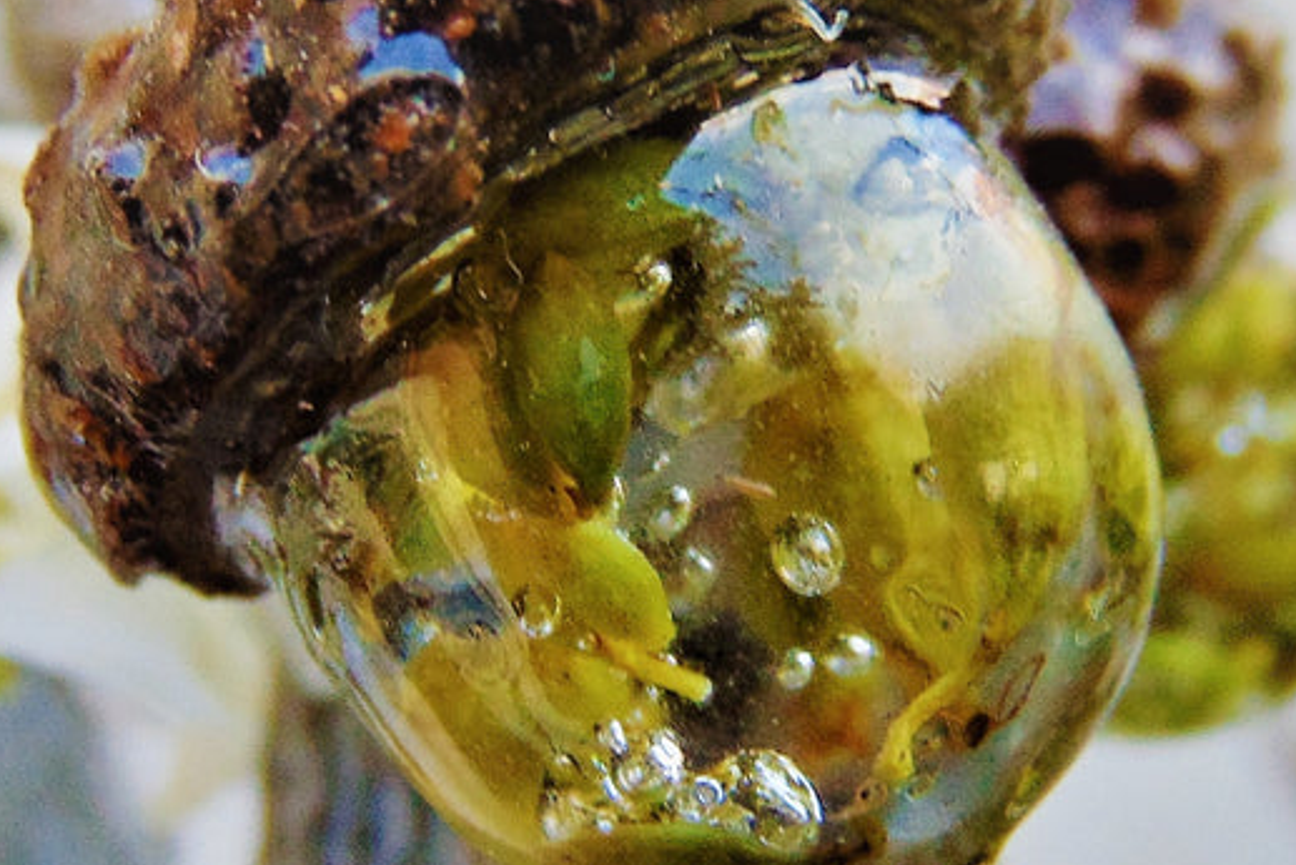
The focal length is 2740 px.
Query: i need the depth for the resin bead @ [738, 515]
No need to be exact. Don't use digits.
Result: two inches
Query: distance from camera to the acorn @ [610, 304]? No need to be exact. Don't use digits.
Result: two inches
